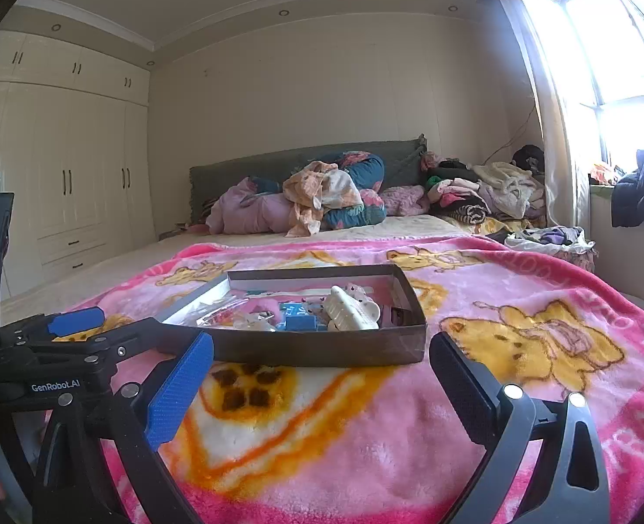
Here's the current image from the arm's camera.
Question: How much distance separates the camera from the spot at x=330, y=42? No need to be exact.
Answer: 201 centimetres

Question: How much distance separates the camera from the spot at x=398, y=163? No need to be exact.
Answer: 200 centimetres

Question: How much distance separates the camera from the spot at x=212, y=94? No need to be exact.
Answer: 225 centimetres

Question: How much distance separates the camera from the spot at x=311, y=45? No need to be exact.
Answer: 203 centimetres

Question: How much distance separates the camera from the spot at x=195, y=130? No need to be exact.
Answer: 236 centimetres

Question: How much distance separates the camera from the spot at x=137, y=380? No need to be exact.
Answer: 21 centimetres

